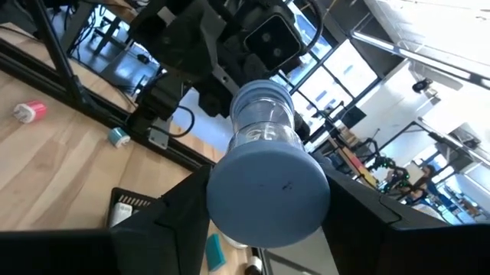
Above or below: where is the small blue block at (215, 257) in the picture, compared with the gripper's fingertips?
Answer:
below
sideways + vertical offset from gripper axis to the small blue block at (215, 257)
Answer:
left by 0.067 metres, down by 0.344 metres
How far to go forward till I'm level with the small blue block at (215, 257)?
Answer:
roughly 0.280 metres
